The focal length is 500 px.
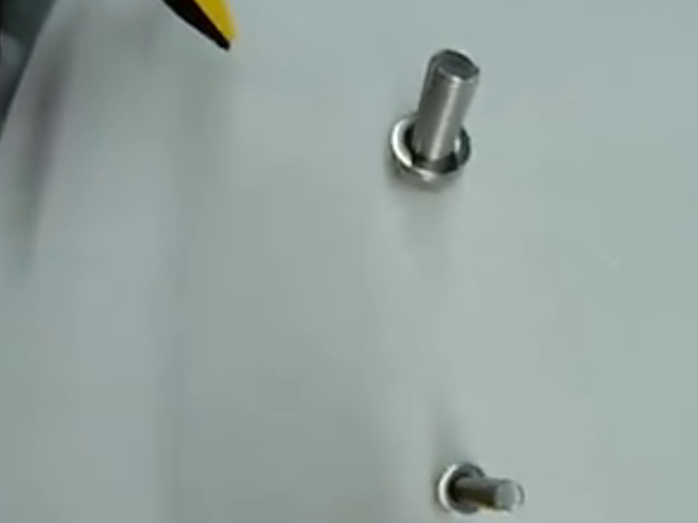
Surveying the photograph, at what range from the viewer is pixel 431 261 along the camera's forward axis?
8.39 inches

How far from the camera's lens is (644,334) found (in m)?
0.202

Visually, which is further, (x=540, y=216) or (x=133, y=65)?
(x=133, y=65)

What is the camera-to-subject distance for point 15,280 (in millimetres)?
208

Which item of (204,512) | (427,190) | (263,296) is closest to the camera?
(204,512)

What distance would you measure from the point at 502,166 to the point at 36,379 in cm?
23.9

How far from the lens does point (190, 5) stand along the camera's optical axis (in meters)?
0.190

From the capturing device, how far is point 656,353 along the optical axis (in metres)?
0.199

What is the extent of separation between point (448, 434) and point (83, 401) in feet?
0.501

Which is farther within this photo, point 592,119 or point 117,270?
point 592,119

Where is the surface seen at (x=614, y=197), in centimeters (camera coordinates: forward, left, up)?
(23.2, -13.4, 3.7)

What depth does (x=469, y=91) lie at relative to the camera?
177 millimetres

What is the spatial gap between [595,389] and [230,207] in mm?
179

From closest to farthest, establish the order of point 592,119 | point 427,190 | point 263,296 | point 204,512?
point 204,512 → point 263,296 → point 427,190 → point 592,119

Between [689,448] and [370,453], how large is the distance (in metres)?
0.150

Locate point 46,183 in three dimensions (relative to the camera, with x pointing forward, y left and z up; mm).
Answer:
(229, 159, 47)

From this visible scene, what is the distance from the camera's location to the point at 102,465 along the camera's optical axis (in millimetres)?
176

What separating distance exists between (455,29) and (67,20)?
0.859 ft

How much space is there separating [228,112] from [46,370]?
0.150 meters

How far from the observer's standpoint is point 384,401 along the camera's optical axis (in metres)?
0.189

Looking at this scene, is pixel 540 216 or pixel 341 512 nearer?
pixel 341 512

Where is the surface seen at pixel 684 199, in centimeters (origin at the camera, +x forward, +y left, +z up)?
(23.5, -18.5, 4.2)

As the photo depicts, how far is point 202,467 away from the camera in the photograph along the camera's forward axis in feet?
0.581
